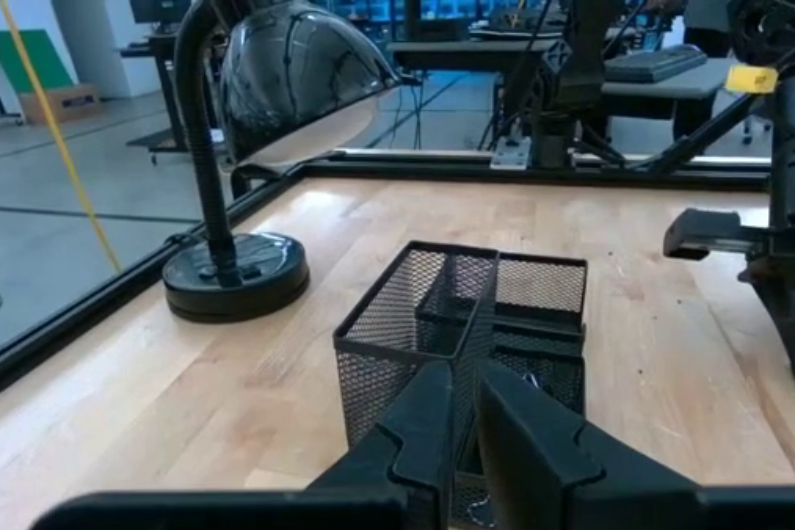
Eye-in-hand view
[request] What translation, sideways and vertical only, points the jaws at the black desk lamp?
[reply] left by 7 cm and up by 7 cm
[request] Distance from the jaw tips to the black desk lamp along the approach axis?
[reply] 24 cm
